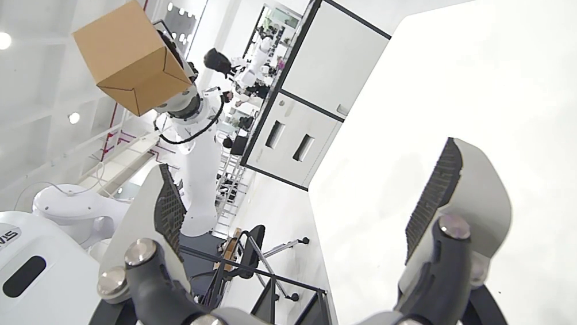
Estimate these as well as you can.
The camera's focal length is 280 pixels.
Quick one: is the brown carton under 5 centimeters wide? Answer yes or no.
No.
